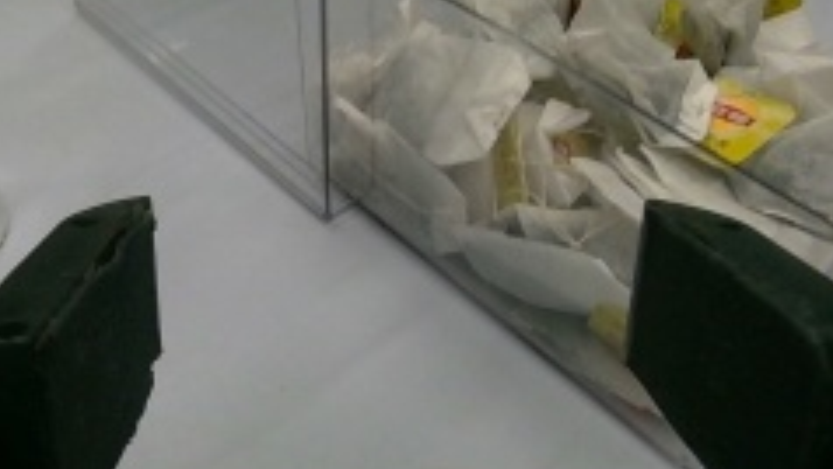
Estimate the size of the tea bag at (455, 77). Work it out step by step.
True span: about 3.7 cm
Endpoints: (414, 143), (480, 40)
Span in pixels = sqrt((480 - 414)^2 + (143 - 40)^2) = 122 px
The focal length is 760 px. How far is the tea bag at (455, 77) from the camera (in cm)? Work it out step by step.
Distance from the camera = focal length * true span / span in pixels = 760 * 3.7 / 122 = 23.0 cm
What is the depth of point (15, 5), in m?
0.368
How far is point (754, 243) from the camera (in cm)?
8.3
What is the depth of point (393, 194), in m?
0.246
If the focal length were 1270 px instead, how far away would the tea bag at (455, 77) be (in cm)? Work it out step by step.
Distance from the camera = focal length * true span / span in pixels = 1270 * 3.7 / 122 = 38.5 cm
